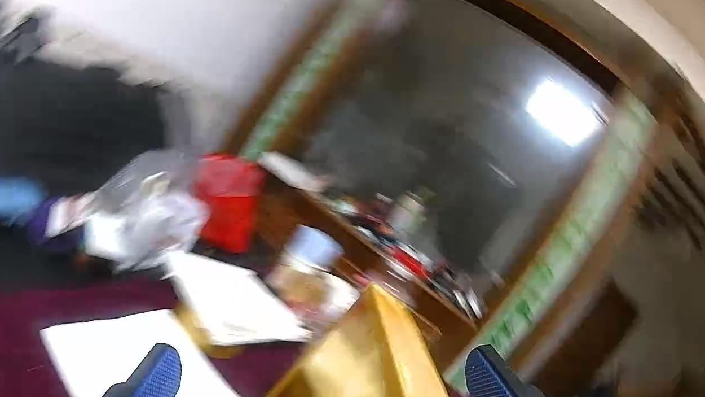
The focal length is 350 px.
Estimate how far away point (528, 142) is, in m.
1.382
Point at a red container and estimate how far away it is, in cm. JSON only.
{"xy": [227, 183], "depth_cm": 120.6}
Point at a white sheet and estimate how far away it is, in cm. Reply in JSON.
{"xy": [98, 354], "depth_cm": 29.5}
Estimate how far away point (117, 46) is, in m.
1.006
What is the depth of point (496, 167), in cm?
145.0
